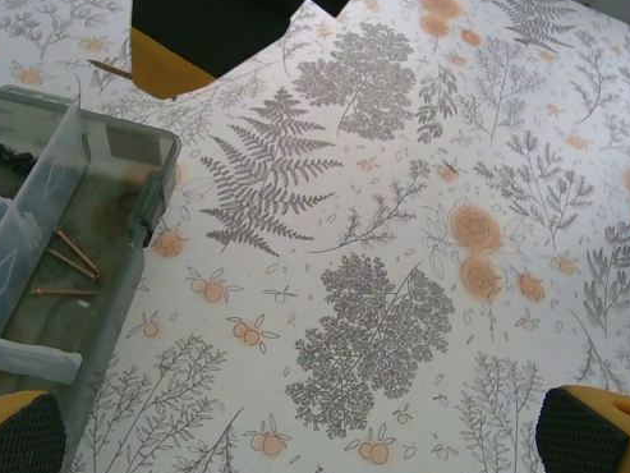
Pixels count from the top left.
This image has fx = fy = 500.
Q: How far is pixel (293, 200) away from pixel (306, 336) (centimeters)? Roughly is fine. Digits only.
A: 10
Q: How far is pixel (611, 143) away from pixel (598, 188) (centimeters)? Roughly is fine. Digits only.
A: 6
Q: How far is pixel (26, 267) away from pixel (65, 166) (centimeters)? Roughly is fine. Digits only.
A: 7
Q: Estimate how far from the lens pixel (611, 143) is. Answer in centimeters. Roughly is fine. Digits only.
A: 47
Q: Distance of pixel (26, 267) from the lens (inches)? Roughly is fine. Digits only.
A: 11
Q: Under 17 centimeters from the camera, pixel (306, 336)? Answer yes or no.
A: no
